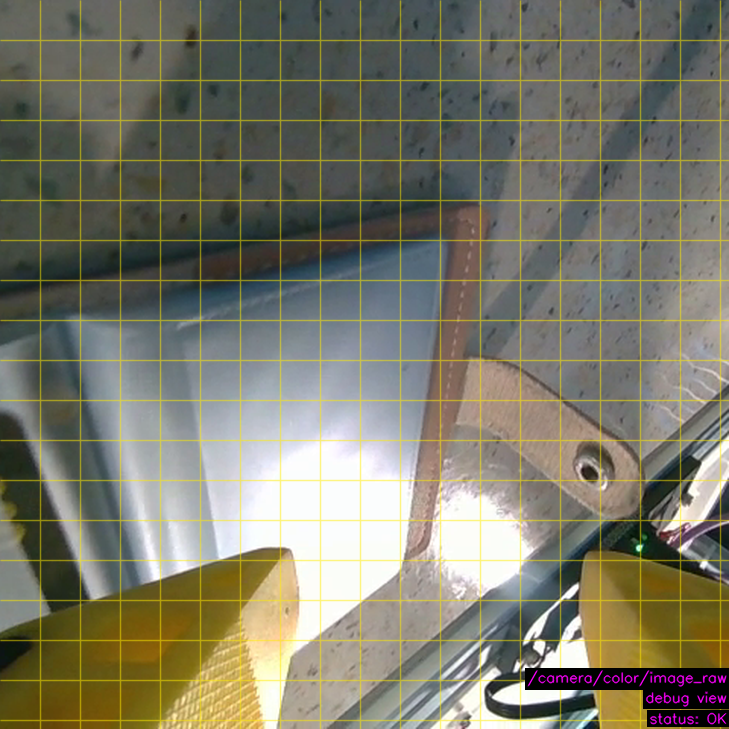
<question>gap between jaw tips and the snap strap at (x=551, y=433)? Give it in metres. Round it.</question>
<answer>0.06m</answer>
